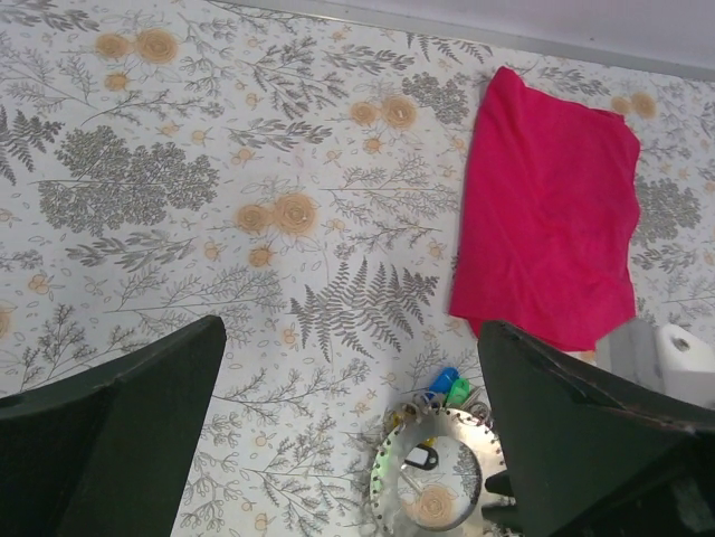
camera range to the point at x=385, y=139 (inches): 18.8
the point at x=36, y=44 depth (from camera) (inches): 16.0
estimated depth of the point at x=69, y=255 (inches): 14.9
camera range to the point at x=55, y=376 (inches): 14.1
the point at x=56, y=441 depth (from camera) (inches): 2.7
